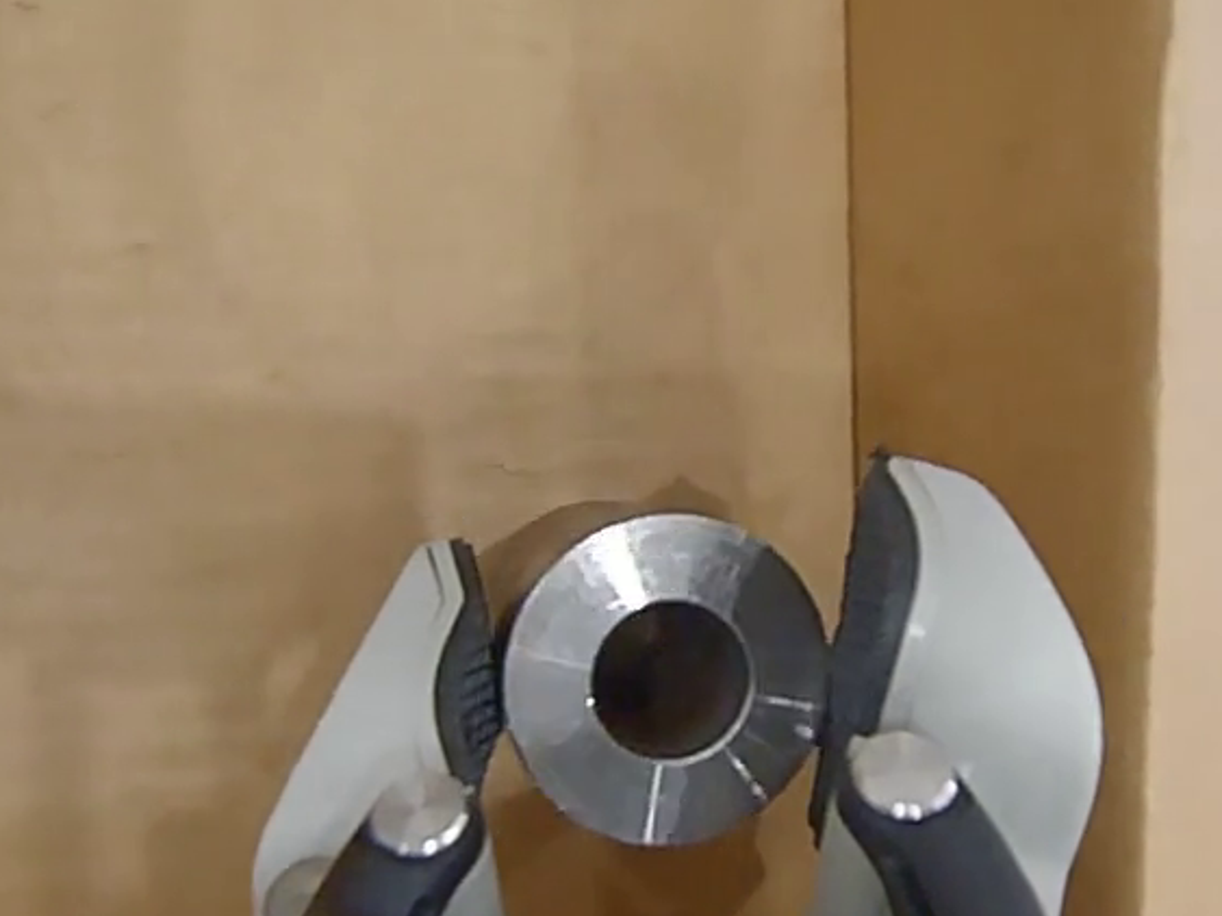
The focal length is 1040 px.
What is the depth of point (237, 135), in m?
0.15
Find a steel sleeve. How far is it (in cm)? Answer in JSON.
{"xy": [567, 658], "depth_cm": 11.1}
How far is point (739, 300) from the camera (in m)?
0.17
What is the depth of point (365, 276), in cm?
15.2
